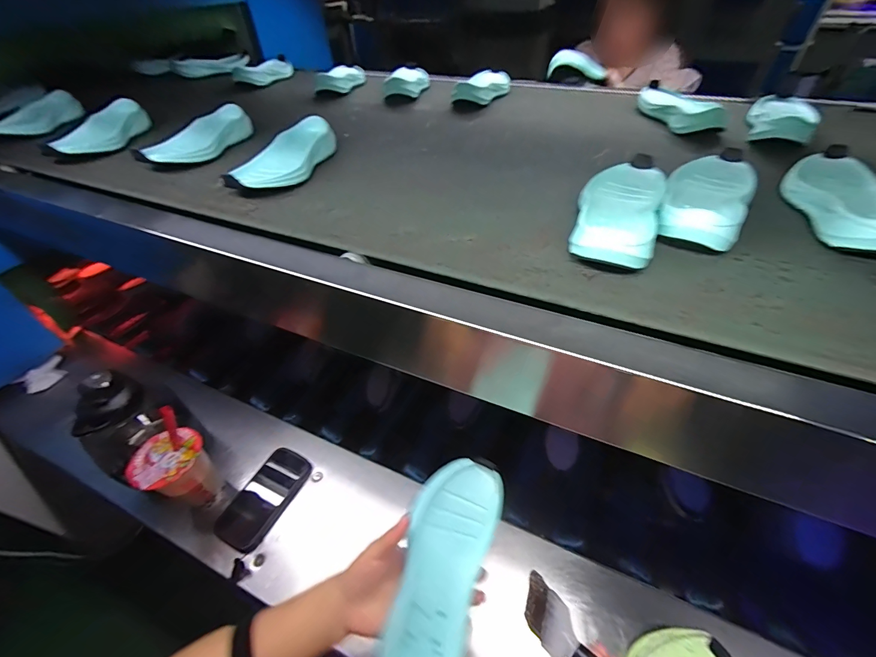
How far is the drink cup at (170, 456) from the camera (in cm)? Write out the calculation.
Edge pixels: (135, 451), (215, 499)
Actual size ≈ 14.0 cm
Size in the image = √((215 - 135)² + (499 - 451)²) = 93 px
Focal length ≈ 370 px
Depth = focal length · actual size / size in the image = 370 · 14.0 / 93 = 55.7 cm
